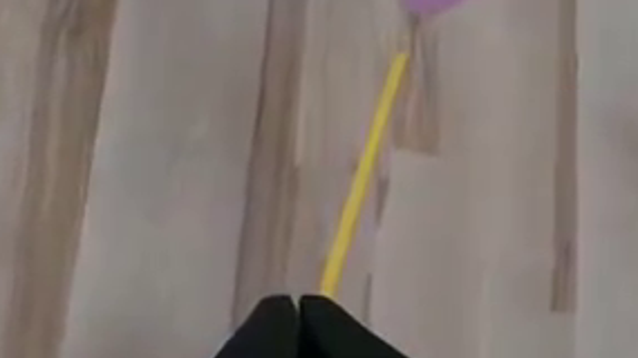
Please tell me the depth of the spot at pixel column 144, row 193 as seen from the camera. ~30.6 centimeters.
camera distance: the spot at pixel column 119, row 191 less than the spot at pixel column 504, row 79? Yes.
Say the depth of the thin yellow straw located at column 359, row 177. ~32.7 centimeters.
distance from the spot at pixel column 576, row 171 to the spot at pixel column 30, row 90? ~24.8 centimeters.
